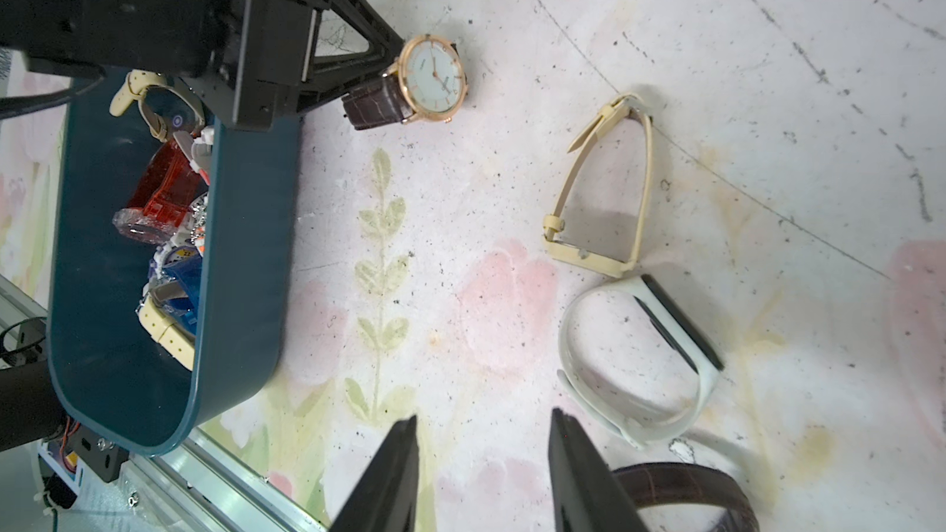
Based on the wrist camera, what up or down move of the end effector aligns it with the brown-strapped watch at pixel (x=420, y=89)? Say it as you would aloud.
five centimetres up
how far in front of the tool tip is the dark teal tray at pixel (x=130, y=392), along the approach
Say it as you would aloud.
twelve centimetres
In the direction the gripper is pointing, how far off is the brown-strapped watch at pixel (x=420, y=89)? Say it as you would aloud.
fourteen centimetres
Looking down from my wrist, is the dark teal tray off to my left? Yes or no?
yes
